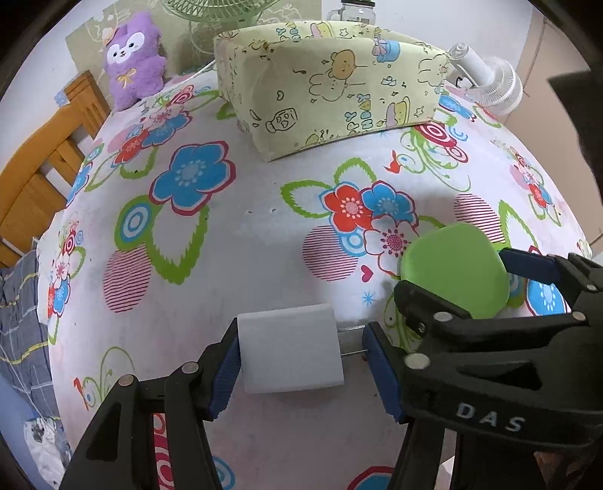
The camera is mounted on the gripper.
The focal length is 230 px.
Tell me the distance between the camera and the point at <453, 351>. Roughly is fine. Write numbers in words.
Seven centimetres
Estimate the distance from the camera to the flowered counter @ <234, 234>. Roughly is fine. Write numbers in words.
Fifteen centimetres
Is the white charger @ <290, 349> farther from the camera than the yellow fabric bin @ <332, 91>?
No
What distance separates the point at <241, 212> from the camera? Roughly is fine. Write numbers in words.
Sixteen centimetres
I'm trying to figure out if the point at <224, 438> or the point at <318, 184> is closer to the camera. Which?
The point at <224, 438>
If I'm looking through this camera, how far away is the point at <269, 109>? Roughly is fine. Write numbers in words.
Thirteen centimetres
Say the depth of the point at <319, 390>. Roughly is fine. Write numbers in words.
Eleven centimetres
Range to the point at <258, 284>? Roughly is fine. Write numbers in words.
Fourteen centimetres
